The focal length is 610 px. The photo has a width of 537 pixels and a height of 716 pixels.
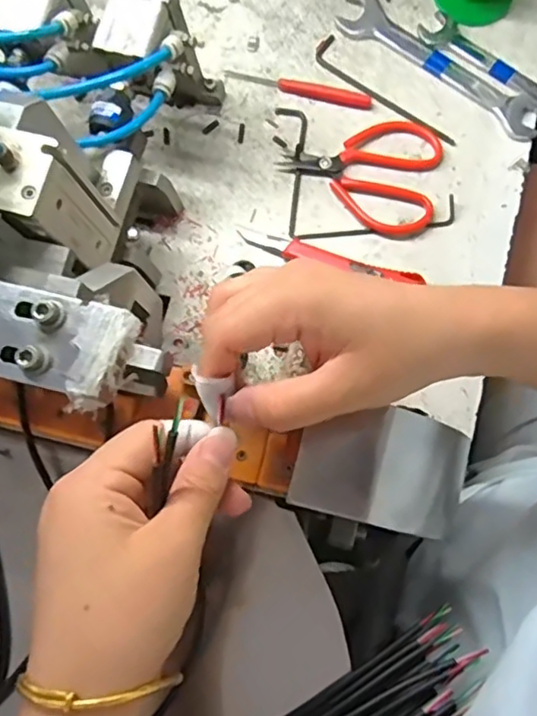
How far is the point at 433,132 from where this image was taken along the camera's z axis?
0.487 meters

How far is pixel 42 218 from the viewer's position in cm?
31.2

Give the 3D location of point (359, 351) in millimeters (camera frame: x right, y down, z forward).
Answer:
(38, -2, 246)

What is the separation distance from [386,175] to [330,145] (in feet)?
0.178

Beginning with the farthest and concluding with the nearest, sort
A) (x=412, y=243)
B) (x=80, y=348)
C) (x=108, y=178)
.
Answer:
(x=412, y=243), (x=108, y=178), (x=80, y=348)

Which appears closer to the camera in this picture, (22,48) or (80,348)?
(80,348)

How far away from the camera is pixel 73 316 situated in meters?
0.265

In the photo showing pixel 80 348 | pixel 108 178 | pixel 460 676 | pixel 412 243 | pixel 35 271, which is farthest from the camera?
pixel 412 243

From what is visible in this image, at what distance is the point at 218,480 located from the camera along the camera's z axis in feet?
0.839

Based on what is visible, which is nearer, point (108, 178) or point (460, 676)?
point (460, 676)

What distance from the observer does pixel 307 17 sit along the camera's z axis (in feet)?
1.732

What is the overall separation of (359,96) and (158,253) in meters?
0.210

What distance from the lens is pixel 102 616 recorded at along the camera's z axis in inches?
8.31

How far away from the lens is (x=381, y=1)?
20.52 inches

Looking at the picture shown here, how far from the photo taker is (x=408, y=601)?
395 mm

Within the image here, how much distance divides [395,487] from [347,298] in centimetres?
11.0

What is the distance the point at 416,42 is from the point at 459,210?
15.4cm

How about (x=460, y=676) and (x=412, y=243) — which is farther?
(x=412, y=243)

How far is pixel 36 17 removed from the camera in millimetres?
425

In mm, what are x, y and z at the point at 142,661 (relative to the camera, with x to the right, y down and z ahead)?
(-43, 105, 212)

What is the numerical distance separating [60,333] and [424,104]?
0.374 meters

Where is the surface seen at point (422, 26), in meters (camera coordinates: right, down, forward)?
(0.131, -0.281, 0.512)

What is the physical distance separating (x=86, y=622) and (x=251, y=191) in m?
0.366
